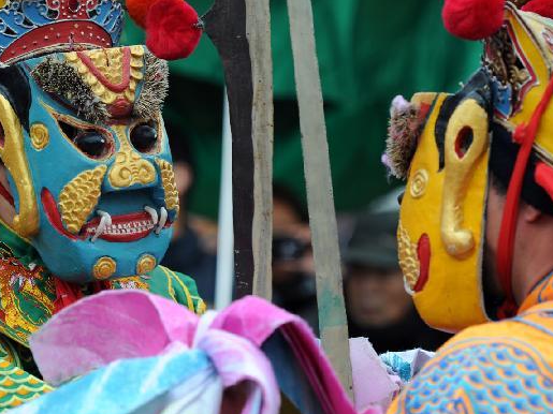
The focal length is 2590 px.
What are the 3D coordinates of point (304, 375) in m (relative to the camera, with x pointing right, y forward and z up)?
(0.05, 4.54, -0.30)

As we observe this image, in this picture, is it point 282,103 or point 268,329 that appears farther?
point 282,103

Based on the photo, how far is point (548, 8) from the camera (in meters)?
5.60

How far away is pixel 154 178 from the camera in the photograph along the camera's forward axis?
667cm

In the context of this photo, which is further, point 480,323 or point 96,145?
point 96,145

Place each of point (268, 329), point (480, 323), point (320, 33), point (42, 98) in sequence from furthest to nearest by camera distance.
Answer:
point (320, 33) > point (42, 98) > point (480, 323) > point (268, 329)

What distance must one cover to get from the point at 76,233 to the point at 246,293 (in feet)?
3.18

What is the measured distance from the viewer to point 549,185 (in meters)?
4.81

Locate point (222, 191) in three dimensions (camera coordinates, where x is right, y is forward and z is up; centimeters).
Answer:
(-23, 1119, 7)

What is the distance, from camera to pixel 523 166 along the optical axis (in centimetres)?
489

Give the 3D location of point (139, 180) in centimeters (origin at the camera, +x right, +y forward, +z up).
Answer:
(-35, 660, 7)

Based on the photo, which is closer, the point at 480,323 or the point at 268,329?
the point at 268,329

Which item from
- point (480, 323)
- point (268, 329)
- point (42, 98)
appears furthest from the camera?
point (42, 98)

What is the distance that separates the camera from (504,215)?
4.96m

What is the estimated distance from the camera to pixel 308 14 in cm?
544

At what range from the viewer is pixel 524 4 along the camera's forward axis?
5.65 metres

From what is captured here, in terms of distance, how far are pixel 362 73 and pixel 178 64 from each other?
1133mm

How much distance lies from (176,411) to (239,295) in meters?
1.47

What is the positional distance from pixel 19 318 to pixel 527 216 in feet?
6.76

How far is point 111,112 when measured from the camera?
261 inches

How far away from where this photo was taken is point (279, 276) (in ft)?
36.8

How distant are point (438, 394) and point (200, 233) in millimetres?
8733

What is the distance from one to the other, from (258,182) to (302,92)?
251mm
